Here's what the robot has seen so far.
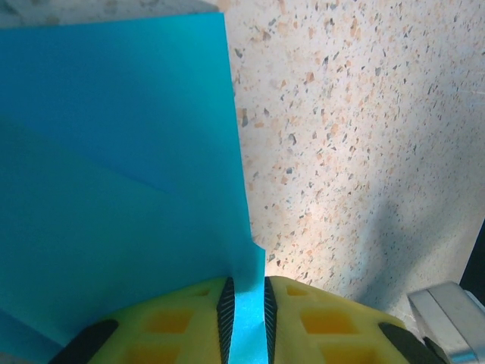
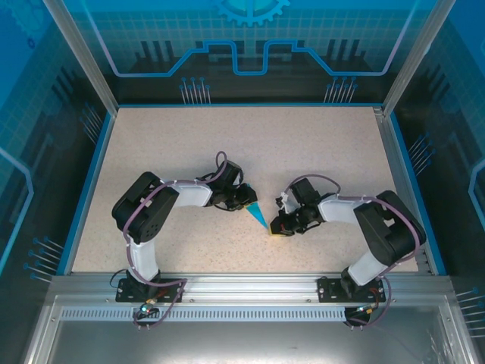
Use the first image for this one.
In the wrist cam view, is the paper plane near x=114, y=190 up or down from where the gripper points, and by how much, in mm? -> 44 mm up
